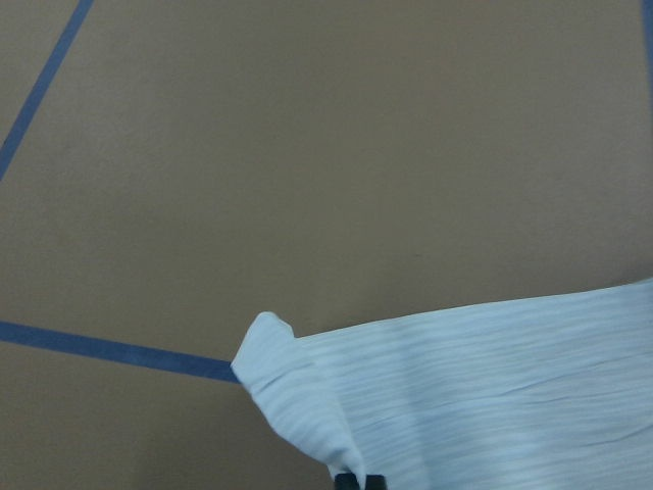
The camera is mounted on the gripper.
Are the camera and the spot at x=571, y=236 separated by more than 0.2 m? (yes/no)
Yes

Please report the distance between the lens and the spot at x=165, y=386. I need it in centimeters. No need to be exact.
24 cm

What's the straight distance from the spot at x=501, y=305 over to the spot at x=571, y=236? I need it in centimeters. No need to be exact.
6 cm

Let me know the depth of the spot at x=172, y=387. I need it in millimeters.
235 mm

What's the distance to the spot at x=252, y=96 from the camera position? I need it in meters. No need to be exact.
0.30 m

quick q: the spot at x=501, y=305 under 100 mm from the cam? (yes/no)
No

